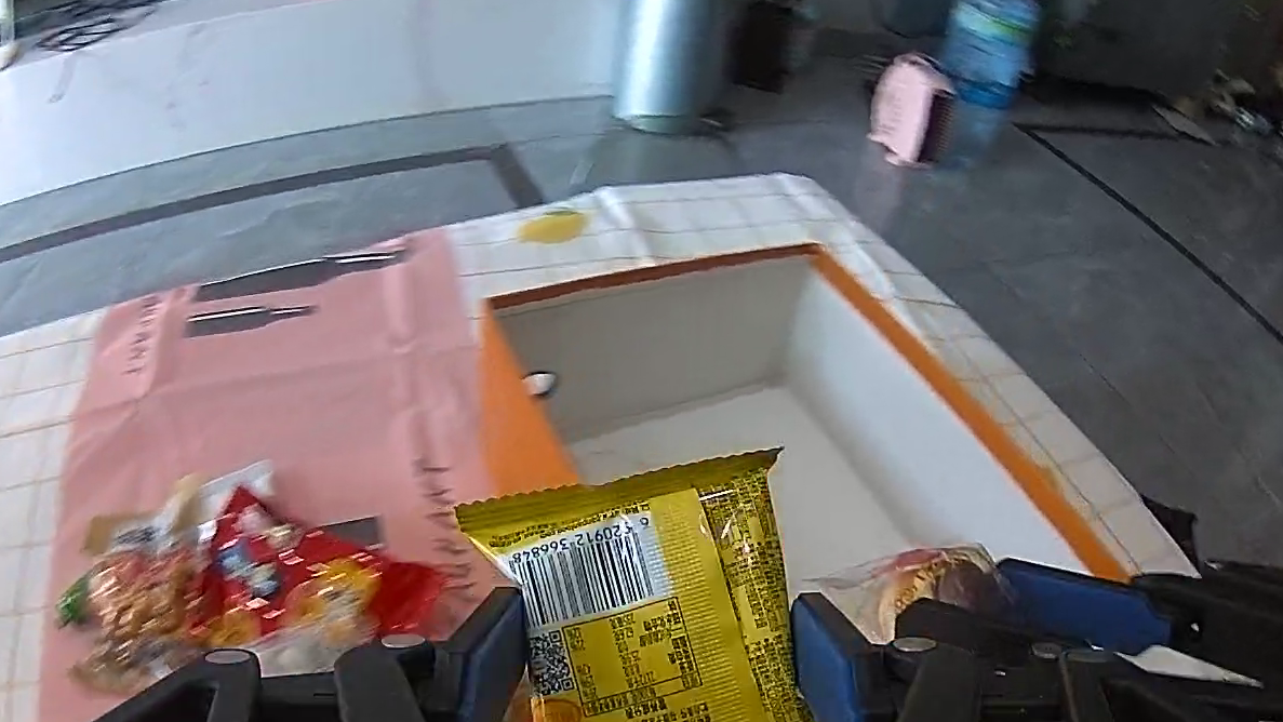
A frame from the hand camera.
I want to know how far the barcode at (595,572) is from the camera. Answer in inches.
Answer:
Approximately 5.6 inches.
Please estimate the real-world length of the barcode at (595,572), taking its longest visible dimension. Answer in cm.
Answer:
Approximately 2.6 centimeters.
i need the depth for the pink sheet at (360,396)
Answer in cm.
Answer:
Approximately 48.8 centimeters.
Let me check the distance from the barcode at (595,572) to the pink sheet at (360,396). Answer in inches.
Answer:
Approximately 15.5 inches.
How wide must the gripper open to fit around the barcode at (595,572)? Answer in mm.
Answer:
Approximately 16 millimeters.
